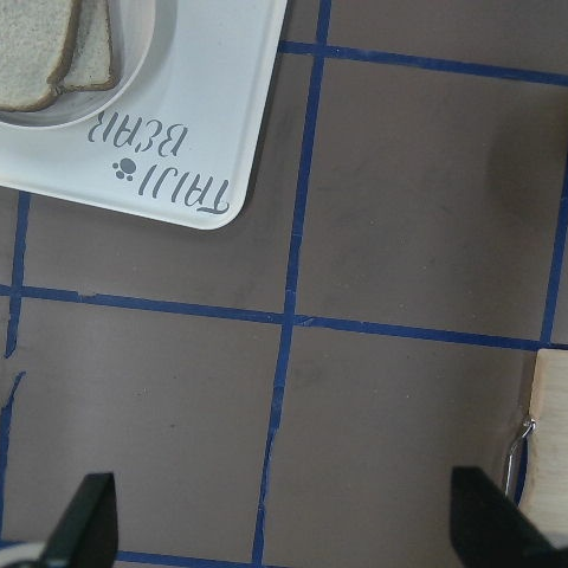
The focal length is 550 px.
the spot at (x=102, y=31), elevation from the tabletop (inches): 0.9
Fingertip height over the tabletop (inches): 13.3
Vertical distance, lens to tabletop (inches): 19.4
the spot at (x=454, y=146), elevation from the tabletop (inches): 0.0
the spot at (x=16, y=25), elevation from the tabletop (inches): 1.3
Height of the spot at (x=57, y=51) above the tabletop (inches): 1.4
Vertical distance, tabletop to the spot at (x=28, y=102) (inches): 1.1
